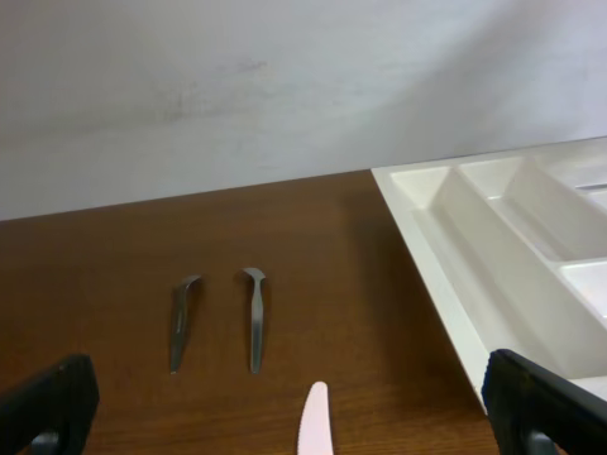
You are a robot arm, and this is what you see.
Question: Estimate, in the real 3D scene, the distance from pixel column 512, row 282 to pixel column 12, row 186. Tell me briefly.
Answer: I get 26.9 inches.

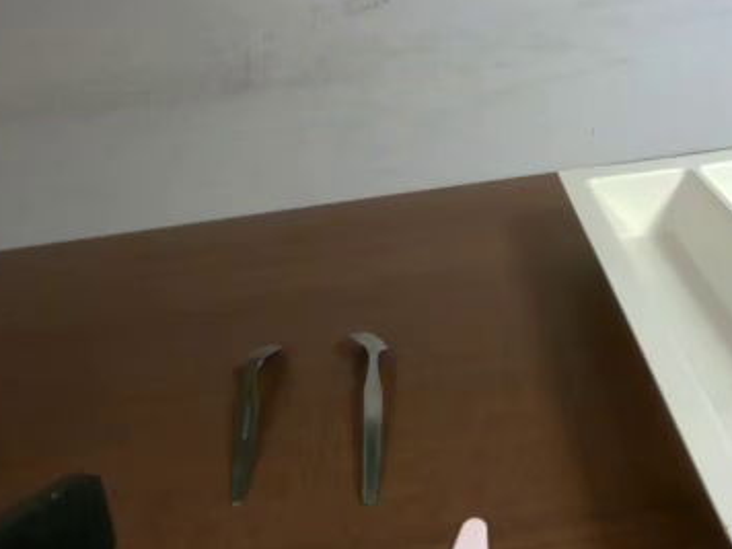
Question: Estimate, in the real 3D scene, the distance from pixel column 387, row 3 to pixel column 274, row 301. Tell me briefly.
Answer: I get 10.3 inches.

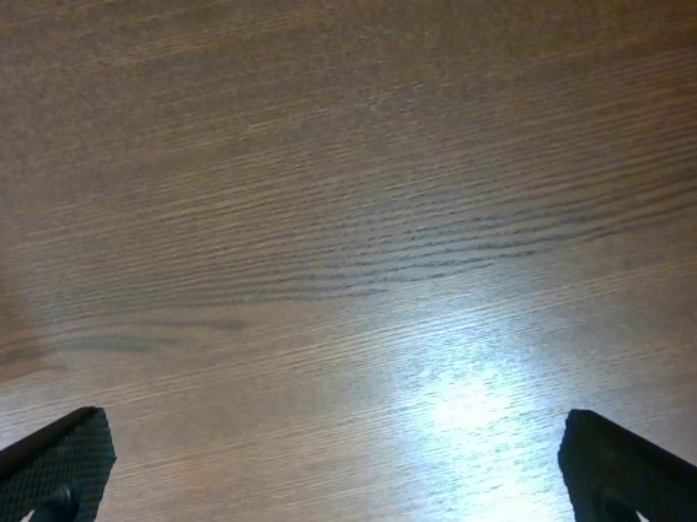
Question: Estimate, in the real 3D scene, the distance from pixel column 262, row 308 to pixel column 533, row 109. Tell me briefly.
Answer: I get 6.6 inches.

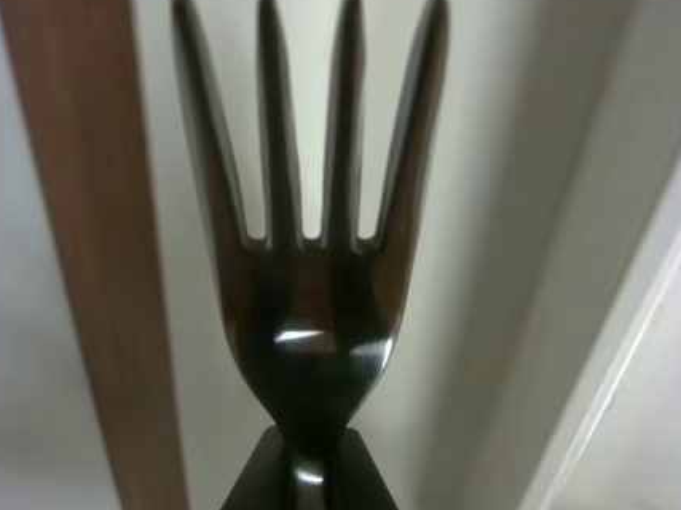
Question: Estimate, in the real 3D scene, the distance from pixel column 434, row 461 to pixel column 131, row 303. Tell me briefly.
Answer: I get 6.3 inches.

